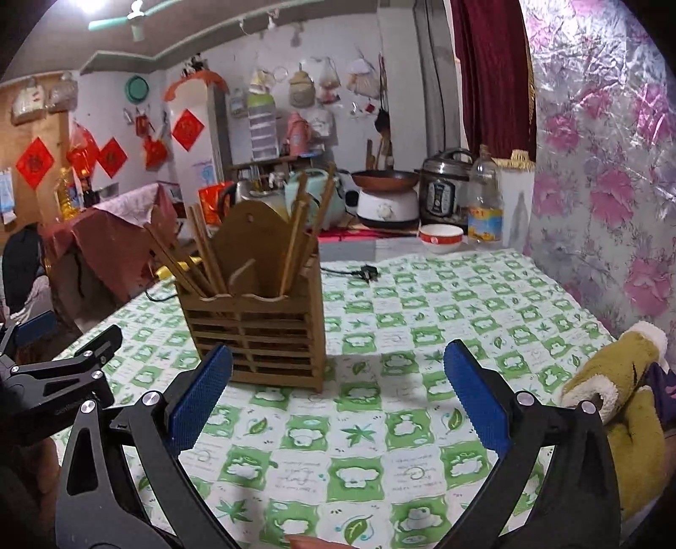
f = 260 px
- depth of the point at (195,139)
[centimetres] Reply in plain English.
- It's 198.6cm away.
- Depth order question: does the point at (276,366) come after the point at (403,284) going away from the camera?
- No
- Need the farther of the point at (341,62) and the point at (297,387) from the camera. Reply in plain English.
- The more distant is the point at (341,62).
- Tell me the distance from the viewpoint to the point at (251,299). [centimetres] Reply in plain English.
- Looks like 22.5cm.
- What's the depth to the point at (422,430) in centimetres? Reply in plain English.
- I'd say 19.5cm.
